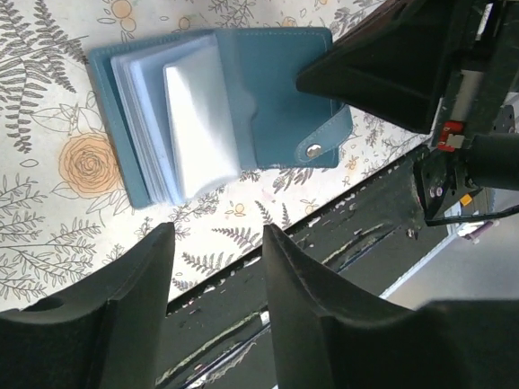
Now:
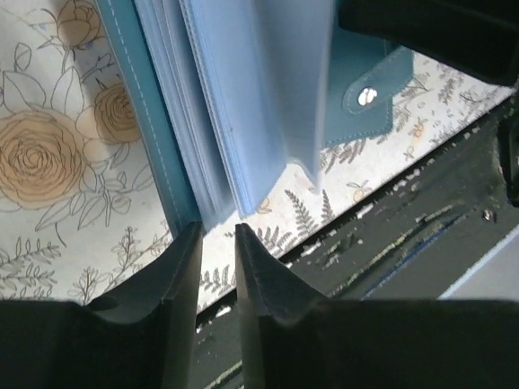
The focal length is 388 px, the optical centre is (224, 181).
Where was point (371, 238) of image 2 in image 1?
[320, 244]
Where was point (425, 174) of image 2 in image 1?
[359, 198]
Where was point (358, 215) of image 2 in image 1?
[309, 224]
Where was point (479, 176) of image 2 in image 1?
[401, 202]
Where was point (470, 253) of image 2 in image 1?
[399, 264]
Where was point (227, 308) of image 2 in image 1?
[212, 287]
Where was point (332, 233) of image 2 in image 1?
[290, 236]
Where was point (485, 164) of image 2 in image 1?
[406, 194]
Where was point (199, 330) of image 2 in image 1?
[191, 302]
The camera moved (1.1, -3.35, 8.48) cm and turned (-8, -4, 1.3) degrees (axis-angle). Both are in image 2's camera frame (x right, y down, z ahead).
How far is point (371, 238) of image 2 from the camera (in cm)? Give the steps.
Same point in image 1: (320, 244)
Lens distortion: small
With the camera's turn undone = (320, 244) rotated by (8, 4, -1.3) degrees = (349, 187)
Disparity in y = 187 - 238 = -51 px
Pixels from centre = 187 - 181 = 6 px
Depth = (focal length · move down - pixels from centre · move ahead) / disparity = (388 · (-3.35) - 6 · 8.48) / (-51) = (-1299.8 - 50.88) / (-51) = -1350.68 / (-51) = 26.5 cm
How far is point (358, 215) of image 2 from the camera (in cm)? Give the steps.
Same point in image 1: (309, 224)
Lens distortion: small
With the camera's turn undone = (309, 224) rotated by (8, 4, -1.3) degrees = (338, 168)
Disparity in y = 168 - 215 = -47 px
Pixels from centre = 168 - 181 = -13 px
Depth = (focal length · move down - pixels from centre · move ahead) / disparity = (388 · (-3.35) - (-13) · 8.48) / (-47) = (-1299.8 - (-110.24)) / (-47) = -1189.56 / (-47) = 25.3 cm
